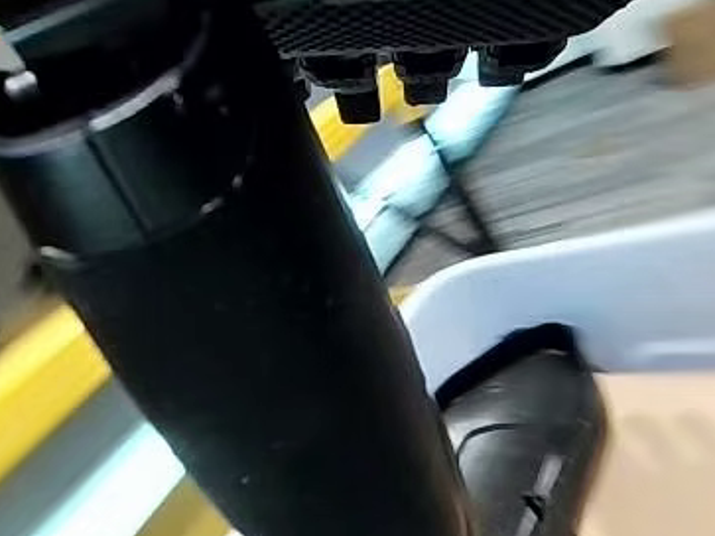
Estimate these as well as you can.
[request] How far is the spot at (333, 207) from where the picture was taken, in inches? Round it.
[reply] 3in
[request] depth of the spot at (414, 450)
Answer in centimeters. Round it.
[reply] 9cm
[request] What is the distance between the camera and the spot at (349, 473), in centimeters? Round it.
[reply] 8cm
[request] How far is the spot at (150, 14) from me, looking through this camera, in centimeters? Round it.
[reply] 5cm
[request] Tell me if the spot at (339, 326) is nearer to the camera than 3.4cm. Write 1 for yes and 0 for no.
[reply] 0
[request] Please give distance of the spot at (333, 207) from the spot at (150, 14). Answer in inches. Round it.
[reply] 1in
